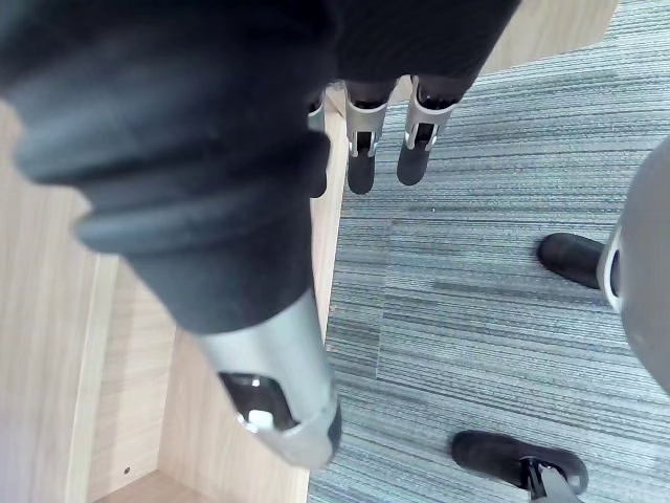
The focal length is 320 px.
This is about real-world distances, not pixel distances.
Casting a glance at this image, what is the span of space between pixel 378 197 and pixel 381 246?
0.10 m

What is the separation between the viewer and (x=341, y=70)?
0.07m

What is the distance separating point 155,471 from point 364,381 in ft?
1.69

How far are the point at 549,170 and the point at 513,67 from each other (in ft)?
0.64

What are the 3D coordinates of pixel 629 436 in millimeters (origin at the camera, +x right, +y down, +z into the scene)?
(440, 248, 448)

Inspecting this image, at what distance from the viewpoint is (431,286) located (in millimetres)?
583

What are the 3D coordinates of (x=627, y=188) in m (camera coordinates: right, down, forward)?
(0.457, -0.116, 0.473)

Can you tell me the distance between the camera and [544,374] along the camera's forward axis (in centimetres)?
49.9

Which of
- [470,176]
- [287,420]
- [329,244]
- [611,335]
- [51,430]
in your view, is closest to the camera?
[287,420]

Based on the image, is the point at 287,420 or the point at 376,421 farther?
the point at 376,421

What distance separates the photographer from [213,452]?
665mm

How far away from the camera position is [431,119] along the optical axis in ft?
0.45

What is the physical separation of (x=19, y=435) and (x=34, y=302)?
126mm

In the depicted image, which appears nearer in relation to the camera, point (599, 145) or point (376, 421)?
point (599, 145)

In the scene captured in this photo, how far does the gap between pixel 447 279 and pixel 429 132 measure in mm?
466

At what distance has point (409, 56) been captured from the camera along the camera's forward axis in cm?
7.0

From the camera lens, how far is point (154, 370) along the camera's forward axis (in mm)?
695

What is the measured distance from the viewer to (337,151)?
0.66 metres

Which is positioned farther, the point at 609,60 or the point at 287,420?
the point at 609,60

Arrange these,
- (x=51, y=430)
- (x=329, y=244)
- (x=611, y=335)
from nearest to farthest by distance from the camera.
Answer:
(x=51, y=430)
(x=611, y=335)
(x=329, y=244)

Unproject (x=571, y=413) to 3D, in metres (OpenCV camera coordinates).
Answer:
(0.374, 0.226, 0.480)

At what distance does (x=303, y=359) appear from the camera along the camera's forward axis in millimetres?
62

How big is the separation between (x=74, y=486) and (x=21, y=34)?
357 millimetres
